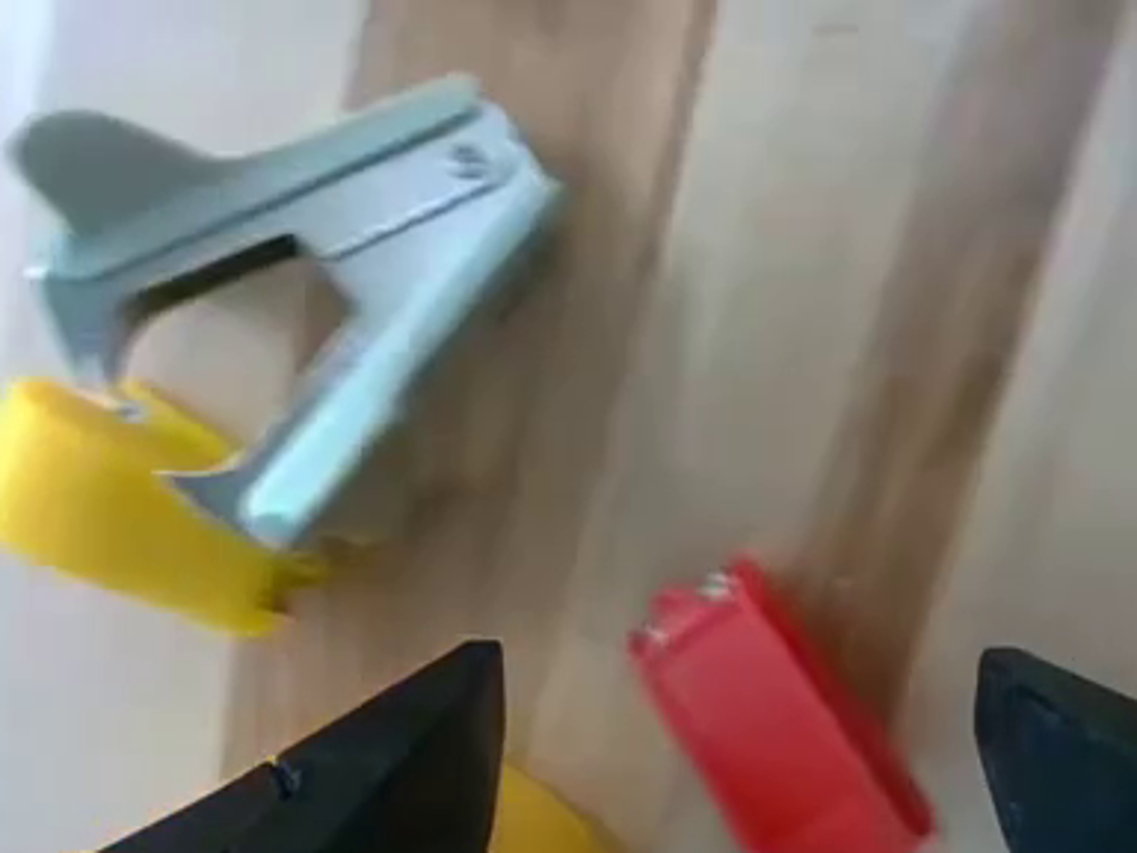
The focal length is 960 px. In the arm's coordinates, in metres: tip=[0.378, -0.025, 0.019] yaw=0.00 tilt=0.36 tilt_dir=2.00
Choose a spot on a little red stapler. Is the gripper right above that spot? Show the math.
Little red stapler: pixel (780, 747)
Spot straight below the gripper: (740, 706)
Offset right in the picture ≈ 0.005 m
Offset up in the picture ≈ -0.002 m
Picture right, in the arm's axes = (cos(yaw), sin(yaw)) = (cos(0.00), sin(0.00)) = (1.000, 0.000)
Picture up, in the arm's axes = (-sin(yaw), cos(yaw)) = (0.000, 1.000)
Move = offset right × picture right + offset up × picture up = 0.005 × (1.000, 0.000) + (-0.002) × (0.000, 1.000) = (0.005, -0.002) m
Goal = tip + move = (0.378, -0.025) + (0.005, -0.002) = (0.383, -0.027) m
Distance to move = √(0.005² + (-0.002)²) = 0.005 m
Lined up (within 0.02 m)? 0.005 < 0.02, so yes
